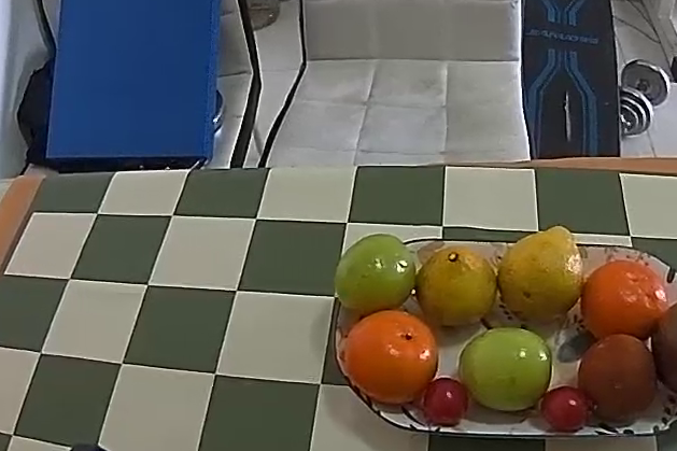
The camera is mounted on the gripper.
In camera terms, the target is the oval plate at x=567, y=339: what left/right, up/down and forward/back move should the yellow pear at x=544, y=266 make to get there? 1.0 inches to the right, 2.1 inches down, 1.1 inches forward.
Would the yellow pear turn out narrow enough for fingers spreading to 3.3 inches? Yes.
